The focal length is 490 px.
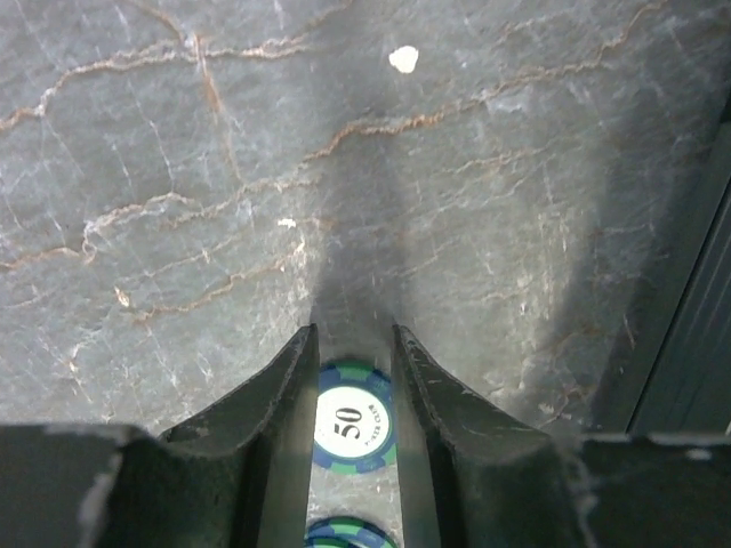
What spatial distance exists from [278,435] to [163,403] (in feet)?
0.357

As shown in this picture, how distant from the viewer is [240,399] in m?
0.090

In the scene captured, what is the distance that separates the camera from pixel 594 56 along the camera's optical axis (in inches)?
4.92

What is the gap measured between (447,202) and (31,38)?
0.405 ft

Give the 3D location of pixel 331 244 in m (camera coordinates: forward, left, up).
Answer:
(0.145, 0.010, 0.008)

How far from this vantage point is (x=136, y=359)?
0.161 meters

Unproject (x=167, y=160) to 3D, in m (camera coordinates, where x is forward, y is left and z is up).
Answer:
(0.141, 0.057, 0.033)

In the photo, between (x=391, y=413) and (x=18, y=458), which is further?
(x=391, y=413)

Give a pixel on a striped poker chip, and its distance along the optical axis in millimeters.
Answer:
[353, 417], 158 millimeters

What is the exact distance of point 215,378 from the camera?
161 millimetres

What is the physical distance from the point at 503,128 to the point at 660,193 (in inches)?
1.82

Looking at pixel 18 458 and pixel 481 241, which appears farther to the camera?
pixel 481 241

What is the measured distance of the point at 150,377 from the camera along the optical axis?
0.163 m

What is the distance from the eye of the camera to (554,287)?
143 mm

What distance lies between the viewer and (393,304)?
14.9cm

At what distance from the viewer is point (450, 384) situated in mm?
98

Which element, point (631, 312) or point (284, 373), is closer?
point (284, 373)

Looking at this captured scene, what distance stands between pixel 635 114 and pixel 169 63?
0.409 ft
